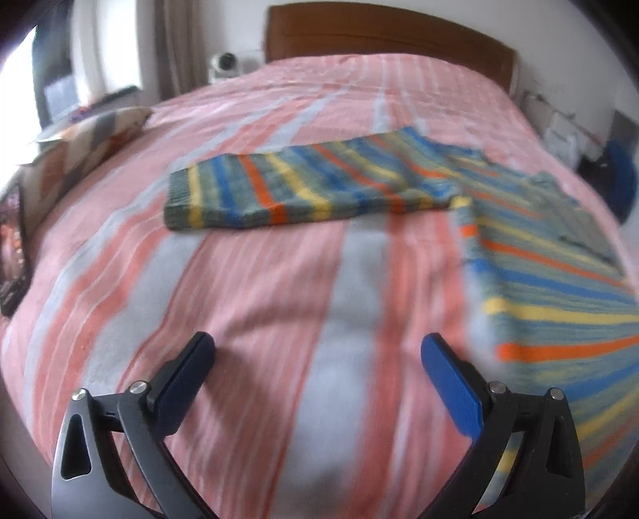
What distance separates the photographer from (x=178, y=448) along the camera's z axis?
0.244 feet

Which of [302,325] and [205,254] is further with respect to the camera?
[205,254]

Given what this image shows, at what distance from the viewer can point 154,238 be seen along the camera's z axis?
0.516 feet

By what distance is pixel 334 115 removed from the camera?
359mm

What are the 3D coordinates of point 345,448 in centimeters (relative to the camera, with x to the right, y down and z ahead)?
(1.1, 7.6, 8.3)

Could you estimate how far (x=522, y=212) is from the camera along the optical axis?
20.0cm

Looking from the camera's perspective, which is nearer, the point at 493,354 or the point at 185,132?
the point at 493,354

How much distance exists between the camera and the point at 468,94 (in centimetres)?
92.3

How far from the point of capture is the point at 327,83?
677 mm

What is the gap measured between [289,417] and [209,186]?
183 millimetres

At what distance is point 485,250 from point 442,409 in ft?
0.36

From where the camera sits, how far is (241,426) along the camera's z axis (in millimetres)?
85

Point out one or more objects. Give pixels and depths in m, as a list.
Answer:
- small knitted sweater [303, 187]: 0.188 m

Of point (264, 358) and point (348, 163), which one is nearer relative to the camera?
point (264, 358)

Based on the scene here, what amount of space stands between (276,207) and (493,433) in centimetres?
16.7

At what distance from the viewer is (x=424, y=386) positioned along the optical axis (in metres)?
0.10

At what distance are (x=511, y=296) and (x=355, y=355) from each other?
107mm

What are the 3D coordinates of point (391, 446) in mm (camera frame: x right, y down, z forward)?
(32, 79, 83)
